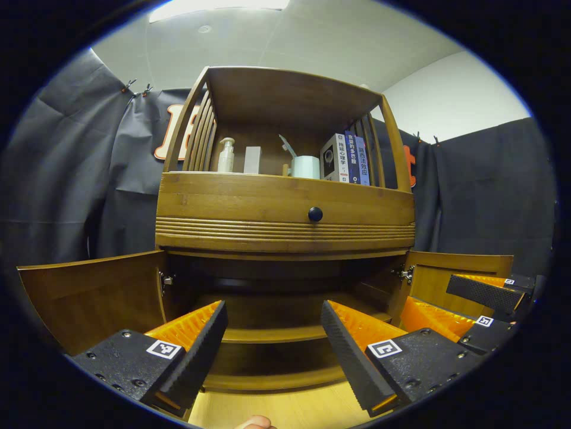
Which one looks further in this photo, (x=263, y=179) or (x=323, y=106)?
(x=323, y=106)

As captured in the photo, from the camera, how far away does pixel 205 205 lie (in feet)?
0.931

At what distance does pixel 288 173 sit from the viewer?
1.879 ft

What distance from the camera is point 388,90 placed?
48.43 inches

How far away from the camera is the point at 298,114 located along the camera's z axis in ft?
2.065

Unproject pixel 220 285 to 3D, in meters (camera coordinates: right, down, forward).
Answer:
(-0.215, 0.273, 0.574)

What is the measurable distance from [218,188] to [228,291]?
45.5 cm

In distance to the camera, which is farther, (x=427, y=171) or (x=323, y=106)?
(x=427, y=171)

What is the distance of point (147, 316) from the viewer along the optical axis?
192 mm

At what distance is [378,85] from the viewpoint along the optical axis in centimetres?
126.0

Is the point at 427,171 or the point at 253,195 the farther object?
the point at 427,171

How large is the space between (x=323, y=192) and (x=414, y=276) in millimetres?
287

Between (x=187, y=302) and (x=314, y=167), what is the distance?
528mm

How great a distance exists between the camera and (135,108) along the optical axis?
1.848 ft

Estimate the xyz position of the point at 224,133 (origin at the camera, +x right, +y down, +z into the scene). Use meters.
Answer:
(-0.237, -0.363, 0.664)

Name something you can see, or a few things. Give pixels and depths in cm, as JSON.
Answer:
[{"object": "pump bottle", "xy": [226, 156], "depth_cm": 54.4}, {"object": "white cup", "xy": [305, 167], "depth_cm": 50.1}, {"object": "wooden shoe cabinet", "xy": [284, 214], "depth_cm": 30.7}, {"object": "inner shelves", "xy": [275, 333], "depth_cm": 32.5}, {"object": "dark knob", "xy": [315, 214], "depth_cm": 30.8}]

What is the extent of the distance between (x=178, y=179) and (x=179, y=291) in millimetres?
277

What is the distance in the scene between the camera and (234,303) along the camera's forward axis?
1.608ft
